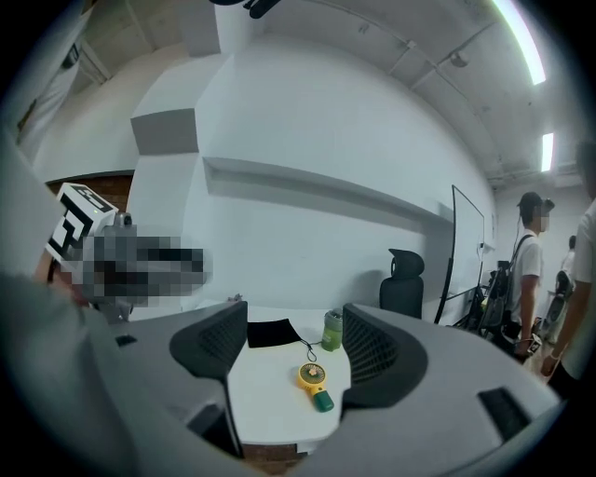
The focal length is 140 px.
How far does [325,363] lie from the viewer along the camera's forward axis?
36.0cm

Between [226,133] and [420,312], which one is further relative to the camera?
[420,312]

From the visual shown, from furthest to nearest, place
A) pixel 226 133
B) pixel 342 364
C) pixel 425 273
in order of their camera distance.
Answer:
pixel 425 273 → pixel 226 133 → pixel 342 364

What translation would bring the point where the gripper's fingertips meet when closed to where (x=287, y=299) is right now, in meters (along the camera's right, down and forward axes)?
(-0.056, 0.323, 0.684)

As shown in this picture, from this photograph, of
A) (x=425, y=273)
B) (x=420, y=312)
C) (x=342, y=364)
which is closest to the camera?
(x=342, y=364)

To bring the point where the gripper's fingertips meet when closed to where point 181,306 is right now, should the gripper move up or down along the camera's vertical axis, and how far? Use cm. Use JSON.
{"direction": "down", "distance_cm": 25.7}

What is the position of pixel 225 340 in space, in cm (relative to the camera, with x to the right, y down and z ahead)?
(-4.0, 5.7, 6.2)

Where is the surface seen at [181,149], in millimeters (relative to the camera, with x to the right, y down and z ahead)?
(-548, -407, 483)

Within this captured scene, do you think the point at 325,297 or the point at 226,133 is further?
the point at 325,297

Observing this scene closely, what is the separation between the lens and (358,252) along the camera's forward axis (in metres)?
0.871

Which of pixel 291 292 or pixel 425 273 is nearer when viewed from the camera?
pixel 291 292

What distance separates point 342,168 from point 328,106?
0.442 meters

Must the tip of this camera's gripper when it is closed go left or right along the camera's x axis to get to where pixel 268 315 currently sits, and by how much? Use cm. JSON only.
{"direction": "left", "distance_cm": 13.5}

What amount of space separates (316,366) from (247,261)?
593 millimetres

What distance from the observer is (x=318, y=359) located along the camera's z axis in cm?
38.2

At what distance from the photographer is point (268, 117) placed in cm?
60.3

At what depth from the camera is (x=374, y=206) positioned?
0.891m

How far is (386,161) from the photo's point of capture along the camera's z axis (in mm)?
739

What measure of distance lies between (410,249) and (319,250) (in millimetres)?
801

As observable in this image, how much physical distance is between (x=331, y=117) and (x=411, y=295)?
3.774 feet

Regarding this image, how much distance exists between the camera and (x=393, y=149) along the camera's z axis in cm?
76.1

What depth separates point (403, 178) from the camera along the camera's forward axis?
2.521 ft

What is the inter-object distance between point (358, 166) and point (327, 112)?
0.387 meters

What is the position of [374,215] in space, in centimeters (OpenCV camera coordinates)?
(52.8, -14.1, 89.2)

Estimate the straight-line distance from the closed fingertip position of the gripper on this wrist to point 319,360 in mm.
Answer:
459

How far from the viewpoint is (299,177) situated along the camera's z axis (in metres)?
0.728

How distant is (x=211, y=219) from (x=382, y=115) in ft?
4.471
